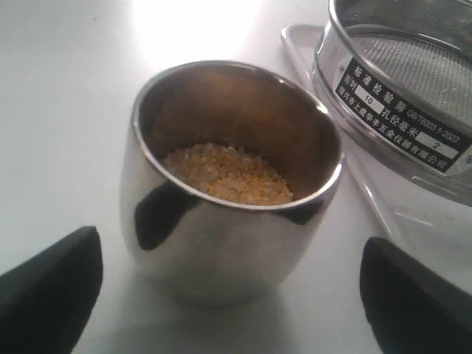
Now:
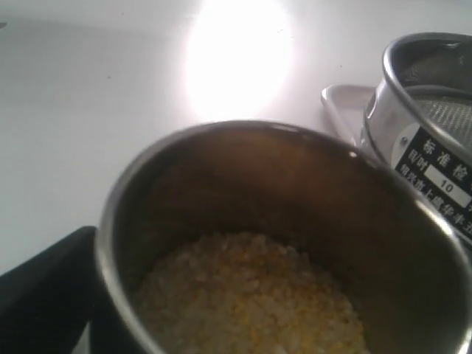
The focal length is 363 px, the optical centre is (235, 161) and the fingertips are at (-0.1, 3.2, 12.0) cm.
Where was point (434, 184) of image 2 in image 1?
[361, 99]
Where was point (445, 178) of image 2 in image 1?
[367, 94]
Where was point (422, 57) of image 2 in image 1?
[361, 1]
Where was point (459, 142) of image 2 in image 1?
[376, 67]
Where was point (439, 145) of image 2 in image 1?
[364, 70]
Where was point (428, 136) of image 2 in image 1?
[358, 63]
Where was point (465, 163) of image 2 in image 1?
[380, 82]
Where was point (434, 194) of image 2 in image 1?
[361, 106]
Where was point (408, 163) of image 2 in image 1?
[344, 85]
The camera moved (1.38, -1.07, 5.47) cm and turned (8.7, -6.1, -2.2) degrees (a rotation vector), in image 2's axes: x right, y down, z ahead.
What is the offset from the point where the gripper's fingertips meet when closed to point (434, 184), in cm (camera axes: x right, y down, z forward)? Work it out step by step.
Same point in image 1: (361, 99)
Lens distortion: small
Corrected for the turn = (361, 99) rotated by (-8.7, 6.1, 2.2) degrees = (405, 159)
Shift in x = 405 − 434 = -29 px
Pixels from centre = 405 − 235 = 170 px
Depth = (focal length × move right − pixels from centre × move ahead) ÷ shift = (363 × 1.38 − 170 × 5.47) ÷ (-29) = (500.94 − 929.9) ÷ (-29) = -428.96 ÷ (-29) = 14.8 cm
Right of the camera = (x − centre x) × depth ÷ focal length = (434 − 235) × 14.8 ÷ 363 = 8.1 cm
Down from the camera = (y − centre y) × depth ÷ focal length = (184 − 161) × 14.8 ÷ 363 = 0.9 cm
From the fingertips = (right, down, depth) − fingertips = (8.1, 0.9, 14.8) − (-0.1, 3.2, 12.0) = (8.2, -2.3, 2.8) cm
If I closed now, would that point be between the fingertips? no
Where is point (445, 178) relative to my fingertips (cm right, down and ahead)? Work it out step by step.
Same point in image 1: (367, 94)
Lens distortion: small
Corrected for the turn = (367, 94) rotated by (-8.7, 6.1, 2.2) degrees = (412, 154)
Shift in x = 412 − 445 = -33 px
Pixels from centre = 412 − 235 = 177 px
Depth = (focal length × move right − pixels from centre × move ahead) ÷ shift = (363 × 1.38 − 177 × 5.47) ÷ (-33) = (500.94 − 968.19) ÷ (-33) = -467.25 ÷ (-33) = 14.2 cm
Right of the camera = (x − centre x) × depth ÷ focal length = (445 − 235) × 14.2 ÷ 363 = 8.2 cm
Down from the camera = (y − centre y) × depth ÷ focal length = (178 − 161) × 14.2 ÷ 363 = 0.7 cm
From the fingertips = (right, down, depth) − fingertips = (8.2, 0.7, 14.2) − (-0.1, 3.2, 12.0) = (8.3, -2.5, 2.2) cm
If I closed now, would that point be between the fingertips? no
